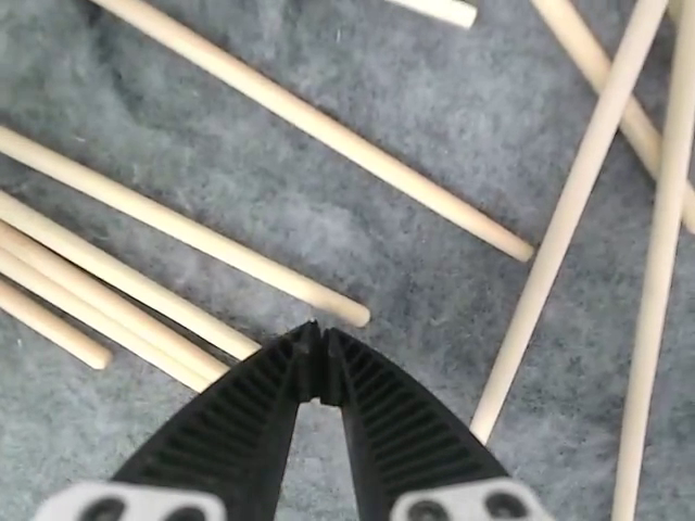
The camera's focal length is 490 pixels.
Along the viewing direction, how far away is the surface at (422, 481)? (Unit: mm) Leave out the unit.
81
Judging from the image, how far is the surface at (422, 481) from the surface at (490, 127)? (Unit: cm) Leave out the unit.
8.7
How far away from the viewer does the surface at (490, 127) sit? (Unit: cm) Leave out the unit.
12.6
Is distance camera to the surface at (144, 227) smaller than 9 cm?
No
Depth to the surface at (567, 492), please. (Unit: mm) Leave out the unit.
149
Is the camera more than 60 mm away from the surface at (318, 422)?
Yes
